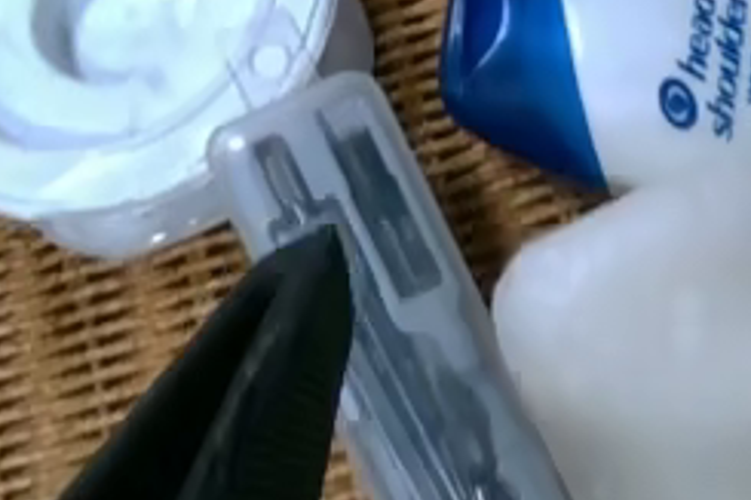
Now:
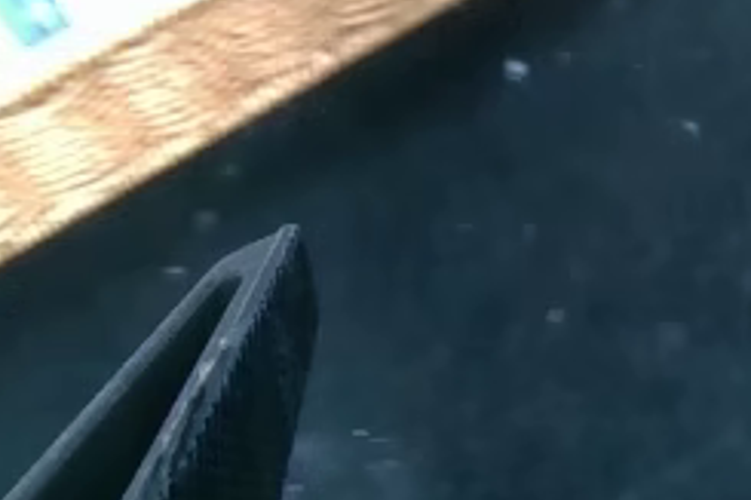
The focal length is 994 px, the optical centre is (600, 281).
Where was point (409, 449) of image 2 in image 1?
out of view
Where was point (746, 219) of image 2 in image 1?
out of view
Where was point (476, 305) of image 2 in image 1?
out of view
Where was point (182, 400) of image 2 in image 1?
on the gripper
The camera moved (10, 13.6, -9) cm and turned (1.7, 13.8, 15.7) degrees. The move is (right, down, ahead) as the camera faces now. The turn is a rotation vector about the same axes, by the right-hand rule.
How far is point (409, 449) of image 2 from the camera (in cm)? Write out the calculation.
Same point in image 1: out of view, so can't triangulate
Depth by eye ≈ 27.0 cm
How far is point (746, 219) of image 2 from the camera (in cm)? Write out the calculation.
Same point in image 1: out of view, so can't triangulate
Depth by eye ≈ 29.8 cm
